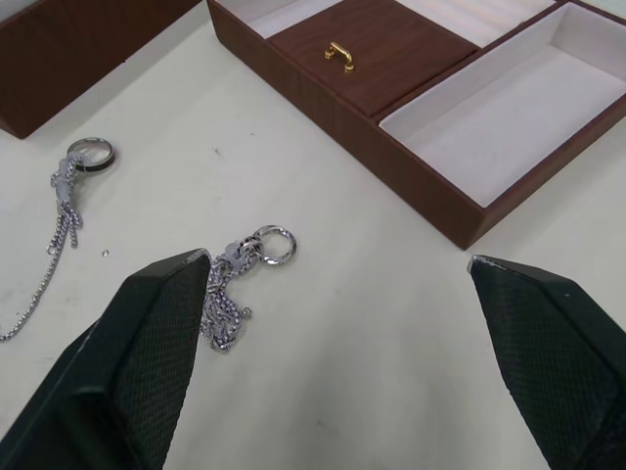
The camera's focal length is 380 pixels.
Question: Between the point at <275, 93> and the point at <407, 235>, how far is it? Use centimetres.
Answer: 11.8 centimetres.

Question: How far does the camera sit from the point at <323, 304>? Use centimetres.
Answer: 15.5 centimetres.

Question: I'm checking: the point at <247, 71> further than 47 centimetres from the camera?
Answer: Nope.

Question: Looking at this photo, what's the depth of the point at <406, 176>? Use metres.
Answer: 0.168 metres.

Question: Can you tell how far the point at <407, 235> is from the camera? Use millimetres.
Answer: 170 millimetres.

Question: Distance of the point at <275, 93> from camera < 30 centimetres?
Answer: Yep.

